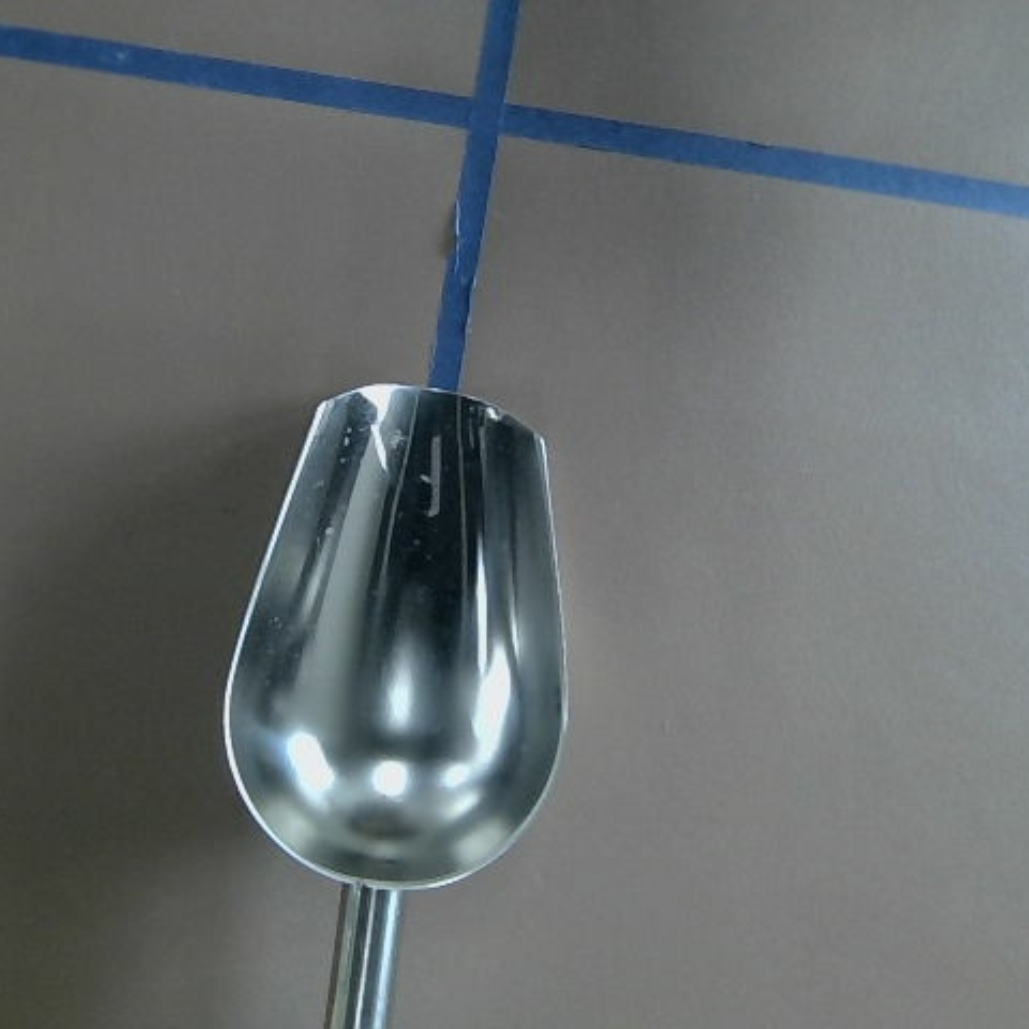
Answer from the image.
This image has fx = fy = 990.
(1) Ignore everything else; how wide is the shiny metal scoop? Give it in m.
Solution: 0.098
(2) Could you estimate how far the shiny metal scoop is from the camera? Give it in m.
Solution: 0.292
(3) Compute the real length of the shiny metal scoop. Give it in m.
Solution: 0.146
